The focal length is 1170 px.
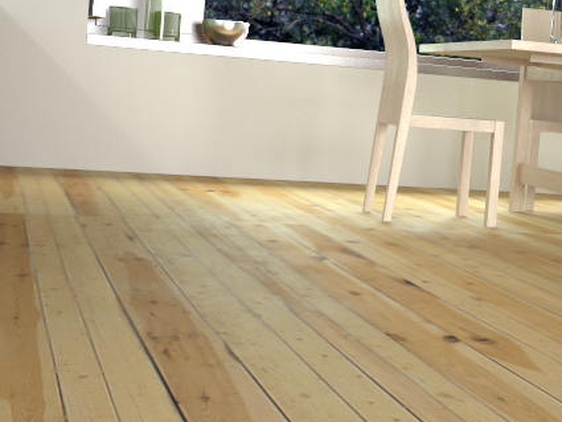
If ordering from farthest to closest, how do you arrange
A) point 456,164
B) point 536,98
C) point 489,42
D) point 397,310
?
point 456,164, point 536,98, point 489,42, point 397,310

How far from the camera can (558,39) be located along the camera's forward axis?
493cm

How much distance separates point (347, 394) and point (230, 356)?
31 cm

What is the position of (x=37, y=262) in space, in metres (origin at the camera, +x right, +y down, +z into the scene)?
(-0.63, 0.13, 3.20)

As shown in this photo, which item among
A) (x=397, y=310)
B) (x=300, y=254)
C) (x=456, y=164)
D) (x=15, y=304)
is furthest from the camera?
(x=456, y=164)

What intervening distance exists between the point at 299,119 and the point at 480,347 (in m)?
3.99

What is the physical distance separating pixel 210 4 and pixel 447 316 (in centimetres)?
415

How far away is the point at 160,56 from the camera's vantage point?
616cm

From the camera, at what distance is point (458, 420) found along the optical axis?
1911 millimetres

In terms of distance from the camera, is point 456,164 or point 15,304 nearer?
point 15,304

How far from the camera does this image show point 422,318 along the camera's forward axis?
2750mm

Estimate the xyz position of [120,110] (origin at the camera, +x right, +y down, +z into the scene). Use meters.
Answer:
(-0.81, -0.52, 6.15)

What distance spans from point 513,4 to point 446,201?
1841 millimetres

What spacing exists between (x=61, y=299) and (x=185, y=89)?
141 inches

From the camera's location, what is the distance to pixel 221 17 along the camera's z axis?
663cm

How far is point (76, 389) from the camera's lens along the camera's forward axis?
1.98 m

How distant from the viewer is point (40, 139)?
239 inches

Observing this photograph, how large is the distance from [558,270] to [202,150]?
2950 millimetres

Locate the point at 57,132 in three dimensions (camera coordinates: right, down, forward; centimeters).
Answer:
(-112, -40, 609)

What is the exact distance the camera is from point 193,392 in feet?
6.55

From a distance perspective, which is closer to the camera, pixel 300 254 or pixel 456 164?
pixel 300 254

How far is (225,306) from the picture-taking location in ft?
9.04

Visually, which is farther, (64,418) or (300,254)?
(300,254)
